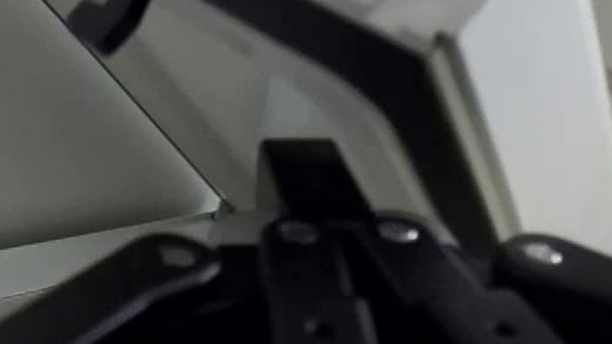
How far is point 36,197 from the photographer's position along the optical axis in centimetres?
49.6

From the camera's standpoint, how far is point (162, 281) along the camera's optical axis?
0.114 m

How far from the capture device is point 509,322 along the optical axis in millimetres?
106

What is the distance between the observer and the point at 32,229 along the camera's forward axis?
50.6 centimetres

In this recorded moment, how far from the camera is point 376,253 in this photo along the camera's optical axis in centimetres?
12.9

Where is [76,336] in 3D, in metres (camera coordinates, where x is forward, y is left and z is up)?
(0.101, 0.027, -0.020)

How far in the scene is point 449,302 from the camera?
0.110m

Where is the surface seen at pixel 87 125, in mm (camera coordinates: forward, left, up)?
(496, 129, 27)

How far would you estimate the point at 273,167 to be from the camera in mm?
155

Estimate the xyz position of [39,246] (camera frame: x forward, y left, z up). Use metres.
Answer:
(0.486, 0.154, -0.044)

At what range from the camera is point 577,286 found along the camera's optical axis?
0.124 m

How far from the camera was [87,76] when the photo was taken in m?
0.476
